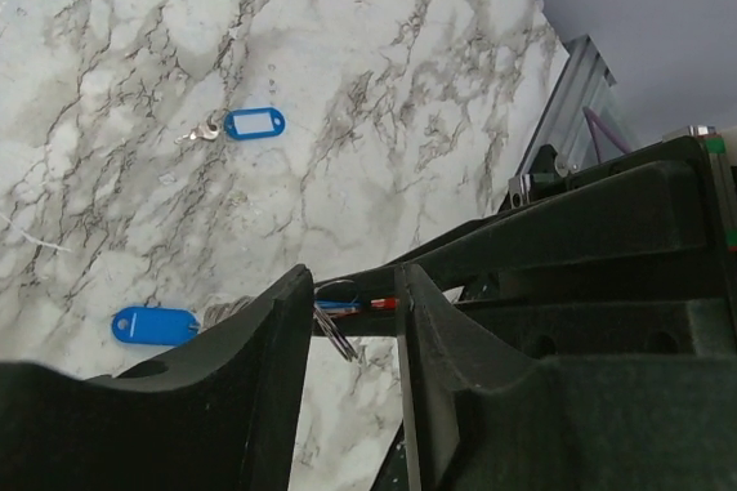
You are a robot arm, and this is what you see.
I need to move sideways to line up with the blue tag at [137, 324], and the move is 0.139 m to the left.
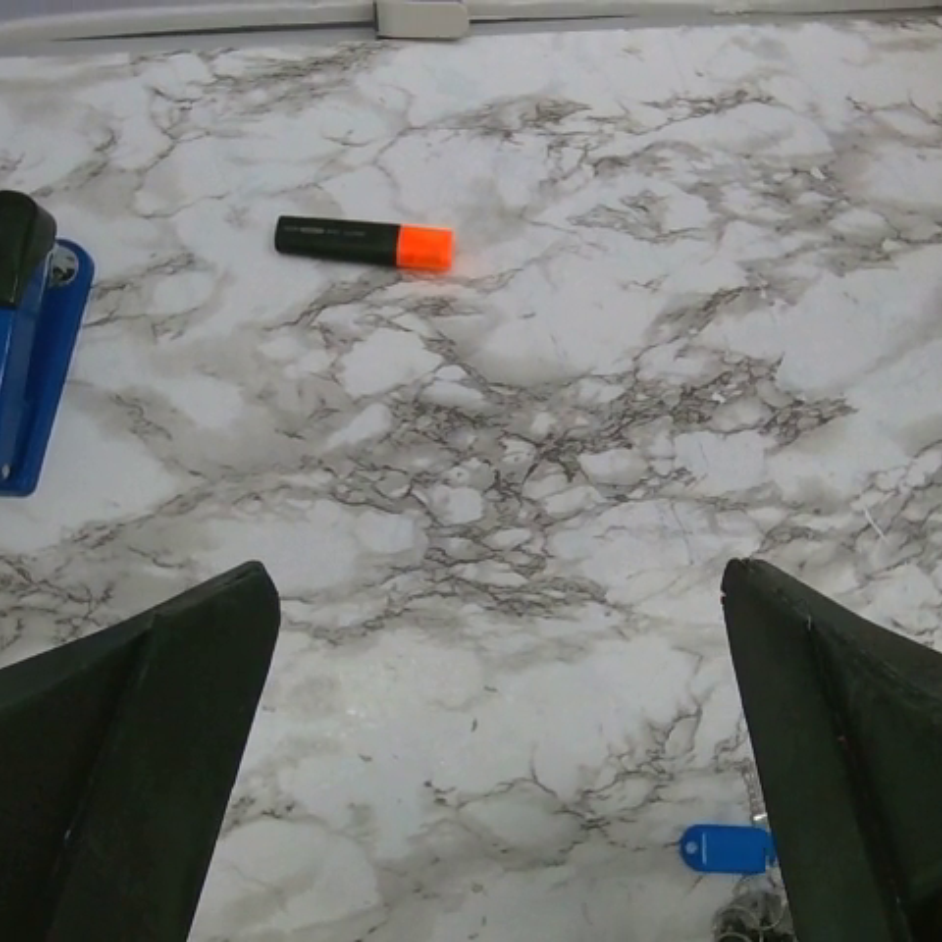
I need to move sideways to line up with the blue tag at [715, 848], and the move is 0.096 m to the right.
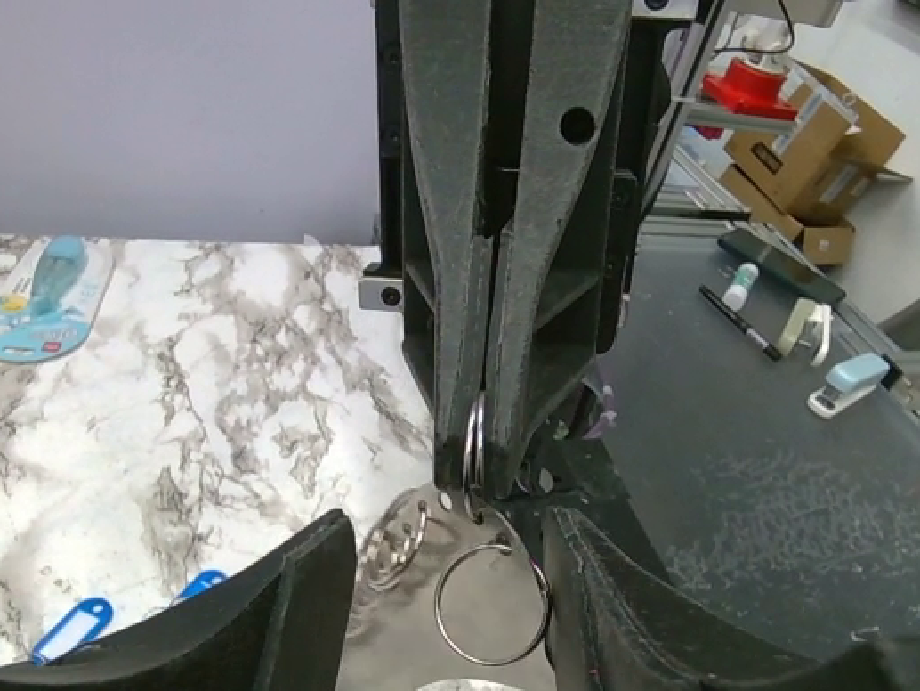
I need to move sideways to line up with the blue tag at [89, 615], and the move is 0.216 m to the left.
